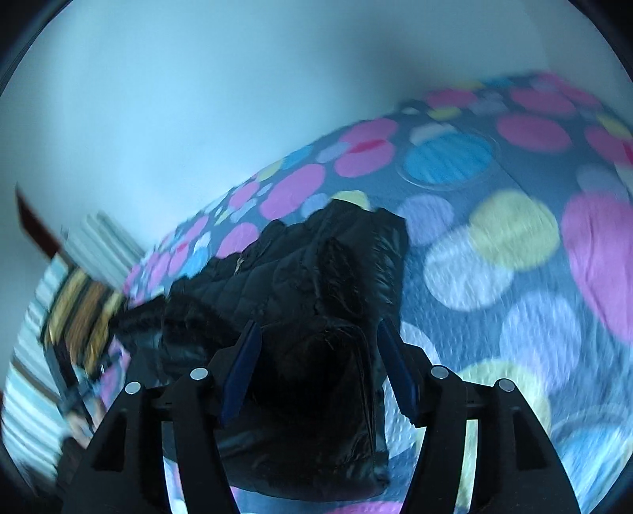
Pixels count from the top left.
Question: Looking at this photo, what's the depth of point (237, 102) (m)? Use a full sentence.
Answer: Point (237, 102) is at a depth of 0.53 meters.

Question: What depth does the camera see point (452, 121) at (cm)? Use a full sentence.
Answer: Point (452, 121) sits 34 centimeters from the camera.

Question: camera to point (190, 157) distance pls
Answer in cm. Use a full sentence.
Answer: The camera is separated from point (190, 157) by 67 centimeters.

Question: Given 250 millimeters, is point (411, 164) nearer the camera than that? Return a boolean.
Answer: false

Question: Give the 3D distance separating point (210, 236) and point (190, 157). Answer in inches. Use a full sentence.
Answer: Measured point to point, point (210, 236) and point (190, 157) are 13 inches apart.

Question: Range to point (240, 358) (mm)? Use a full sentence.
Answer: The estimated depth of point (240, 358) from the camera is 81 millimeters.

